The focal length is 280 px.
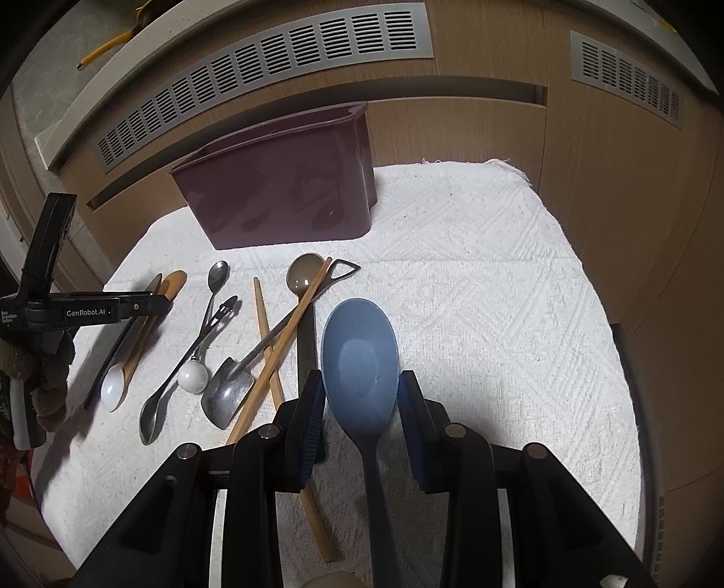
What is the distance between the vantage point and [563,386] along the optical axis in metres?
0.121

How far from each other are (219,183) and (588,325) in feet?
1.003

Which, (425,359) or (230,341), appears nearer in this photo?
(425,359)

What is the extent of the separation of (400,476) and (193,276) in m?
0.261

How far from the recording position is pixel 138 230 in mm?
439

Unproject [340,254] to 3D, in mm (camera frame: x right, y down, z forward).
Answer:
(-16, -43, 226)

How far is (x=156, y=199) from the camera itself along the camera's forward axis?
385 millimetres

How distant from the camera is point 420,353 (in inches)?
6.09

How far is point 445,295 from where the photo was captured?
0.586 feet

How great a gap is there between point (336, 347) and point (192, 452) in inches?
2.92

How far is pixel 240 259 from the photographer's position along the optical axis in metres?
0.252

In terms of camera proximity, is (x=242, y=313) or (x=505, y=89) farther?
(x=505, y=89)

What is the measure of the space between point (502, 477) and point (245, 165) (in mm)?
248

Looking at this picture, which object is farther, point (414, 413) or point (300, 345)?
point (300, 345)

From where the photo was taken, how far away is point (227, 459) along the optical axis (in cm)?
6.9

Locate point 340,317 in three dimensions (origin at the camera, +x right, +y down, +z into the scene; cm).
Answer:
(-0.9, 0.5, 12.6)

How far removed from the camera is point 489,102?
25.0cm

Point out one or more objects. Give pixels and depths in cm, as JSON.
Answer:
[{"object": "maroon utensil holder", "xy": [279, 185], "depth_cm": 20.3}, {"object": "blue spoon", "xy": [359, 361], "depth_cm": 12.0}, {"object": "small metal shovel-shaped spoon", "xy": [229, 391], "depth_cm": 15.5}, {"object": "white-knobbed utensil", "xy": [193, 378], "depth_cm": 15.4}]
